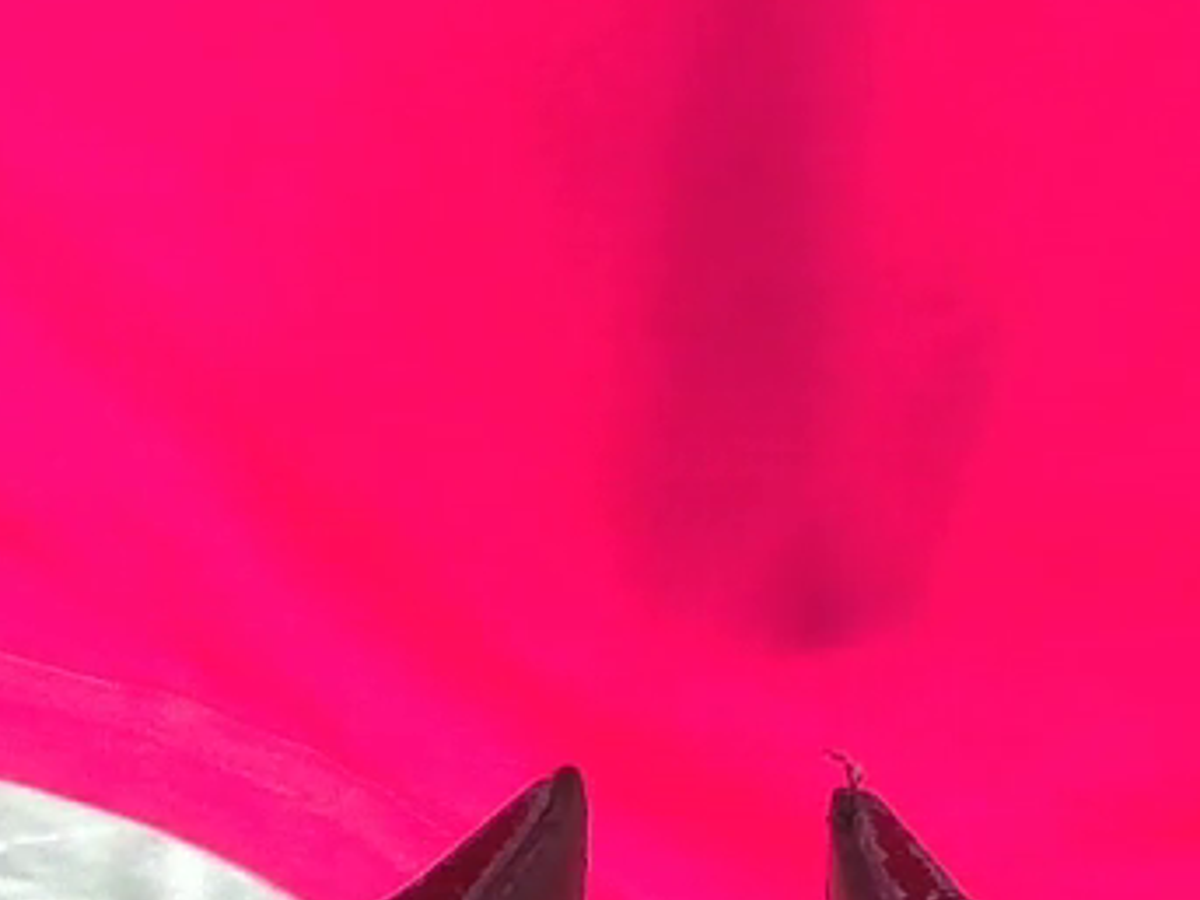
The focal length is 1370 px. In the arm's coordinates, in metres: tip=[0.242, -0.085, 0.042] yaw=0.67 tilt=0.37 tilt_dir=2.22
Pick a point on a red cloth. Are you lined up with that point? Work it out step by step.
Red cloth: at (1187, 334)
Going straight down, the gripper lands at: (713, 660)
Error right in the image: about 0.056 m
Error up in the image: about 0.044 m
Image right, in the arm's axes = (cos(yaw), sin(yaw)) = (cos(0.67), sin(0.67)) = (0.784, 0.621)
Image up, in the arm's axes = (-sin(yaw), cos(yaw)) = (-0.621, 0.784)
Move = error right * image right + error up * image up = 0.056 * (0.784, 0.621) + 0.044 * (-0.621, 0.784) = (0.017, 0.069) m
New position = tip + move = (0.242, -0.085) + (0.017, 0.069) = (0.259, -0.016) m
Distance to move = sqrt(0.017^2 + 0.069^2) = 0.071 m
Lined up (within 0.02 m)? 0.071 >= 0.02, so no
